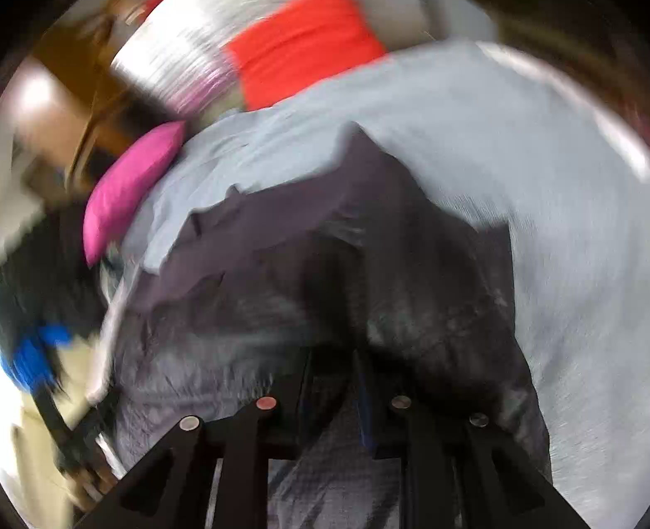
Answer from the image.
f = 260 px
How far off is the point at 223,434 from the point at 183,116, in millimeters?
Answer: approx. 1119 mm
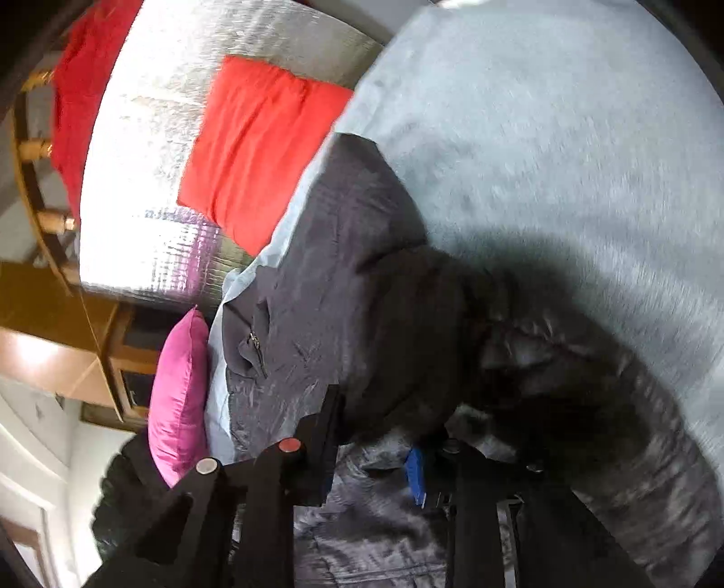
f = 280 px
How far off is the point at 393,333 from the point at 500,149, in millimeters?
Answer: approx. 116 mm
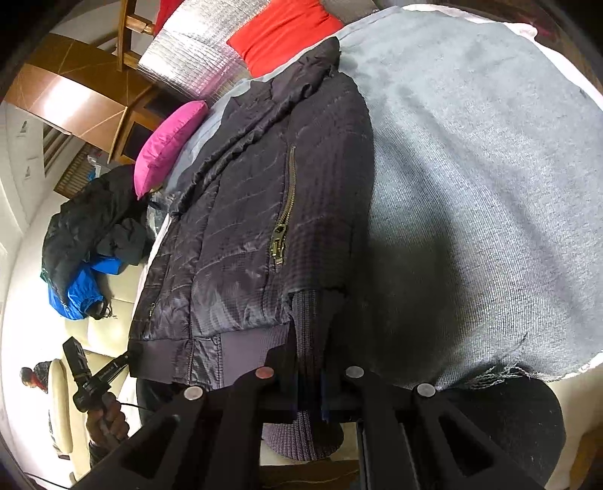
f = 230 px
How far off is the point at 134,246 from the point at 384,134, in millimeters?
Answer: approx. 861 mm
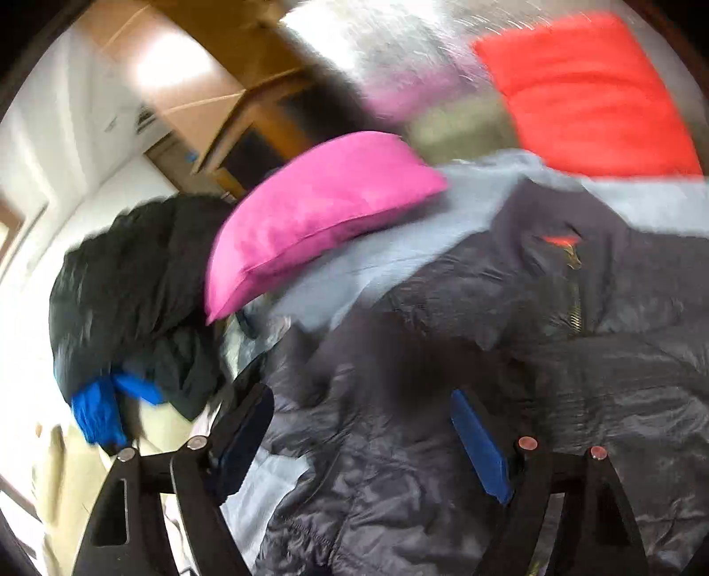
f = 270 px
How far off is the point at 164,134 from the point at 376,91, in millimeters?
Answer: approx. 3842 mm
